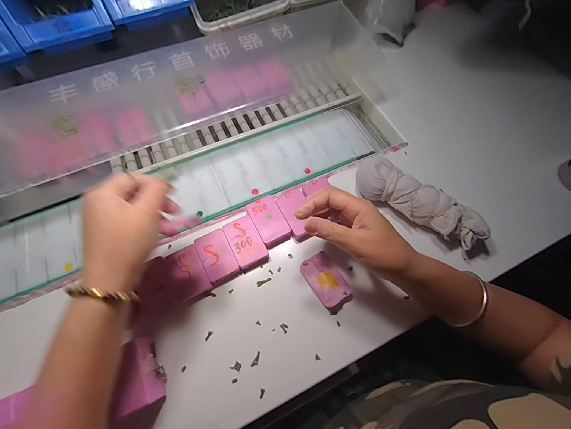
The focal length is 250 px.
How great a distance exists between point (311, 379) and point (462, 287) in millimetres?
206

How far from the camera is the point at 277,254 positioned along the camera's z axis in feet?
1.245

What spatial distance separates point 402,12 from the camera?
544 mm

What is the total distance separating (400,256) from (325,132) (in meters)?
0.289

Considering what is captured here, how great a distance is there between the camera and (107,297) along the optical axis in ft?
0.643

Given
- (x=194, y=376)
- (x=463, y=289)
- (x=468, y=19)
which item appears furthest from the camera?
(x=468, y=19)

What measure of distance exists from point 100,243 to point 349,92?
509 mm

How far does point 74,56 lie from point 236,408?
73.4 cm

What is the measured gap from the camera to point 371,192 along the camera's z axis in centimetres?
38.9

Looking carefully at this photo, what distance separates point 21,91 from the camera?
37.1cm

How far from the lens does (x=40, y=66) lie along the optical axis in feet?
1.718

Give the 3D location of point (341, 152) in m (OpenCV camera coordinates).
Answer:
(0.099, -0.109, 0.446)

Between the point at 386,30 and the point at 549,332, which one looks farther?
the point at 386,30

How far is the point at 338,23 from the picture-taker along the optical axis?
0.514 meters

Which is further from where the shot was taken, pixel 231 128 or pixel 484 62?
pixel 484 62

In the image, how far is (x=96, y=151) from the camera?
1.445 ft

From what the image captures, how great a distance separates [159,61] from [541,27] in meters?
0.766

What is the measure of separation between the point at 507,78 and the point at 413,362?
78.7 centimetres

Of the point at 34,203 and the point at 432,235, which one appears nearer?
the point at 432,235

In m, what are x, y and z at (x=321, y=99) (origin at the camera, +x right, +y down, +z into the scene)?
(0.074, -0.234, 0.515)

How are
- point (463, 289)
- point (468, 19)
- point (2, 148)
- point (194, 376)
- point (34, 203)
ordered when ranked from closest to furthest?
point (463, 289) < point (194, 376) < point (2, 148) < point (34, 203) < point (468, 19)

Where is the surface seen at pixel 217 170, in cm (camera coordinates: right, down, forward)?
(-11.5, -7.4, 42.7)

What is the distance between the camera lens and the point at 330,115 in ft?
1.596
